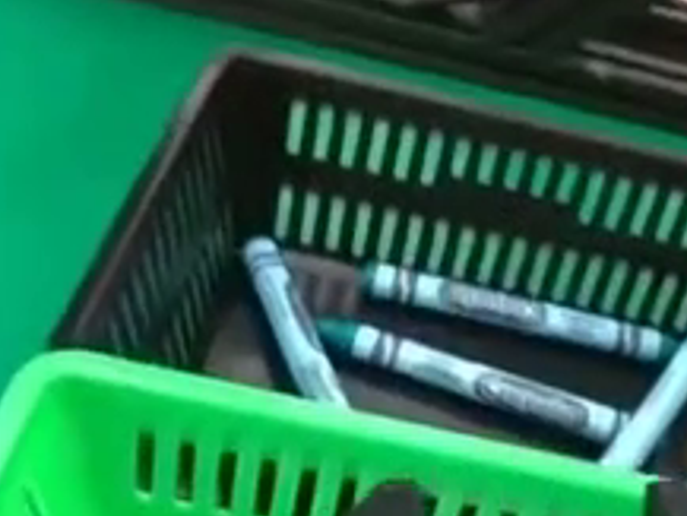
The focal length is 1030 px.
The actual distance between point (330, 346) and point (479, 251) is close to 0.046m.
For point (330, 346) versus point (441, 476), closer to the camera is point (441, 476).
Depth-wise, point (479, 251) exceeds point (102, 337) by 0.075m.
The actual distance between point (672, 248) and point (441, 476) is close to 0.113m.
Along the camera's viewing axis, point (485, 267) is 0.263m out.
